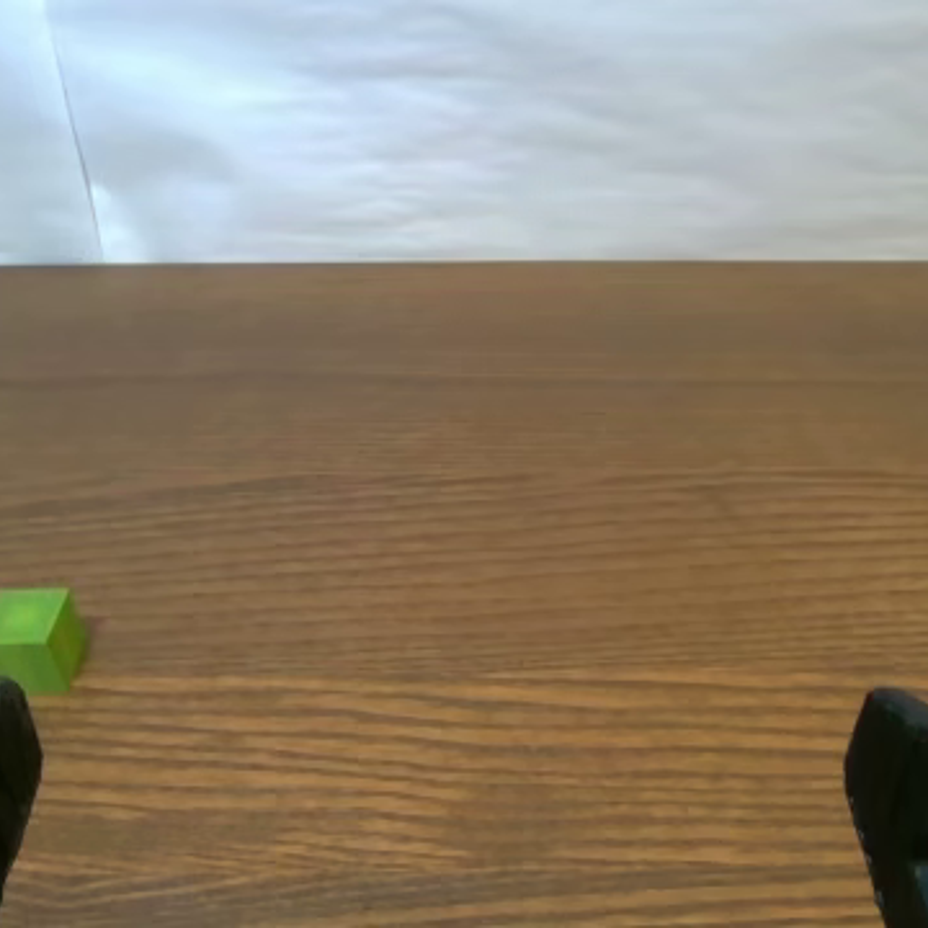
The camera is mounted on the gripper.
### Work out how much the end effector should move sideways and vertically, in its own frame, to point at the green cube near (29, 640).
left by 14.2 cm; down by 11.3 cm

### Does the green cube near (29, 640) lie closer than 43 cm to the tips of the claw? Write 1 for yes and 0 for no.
1

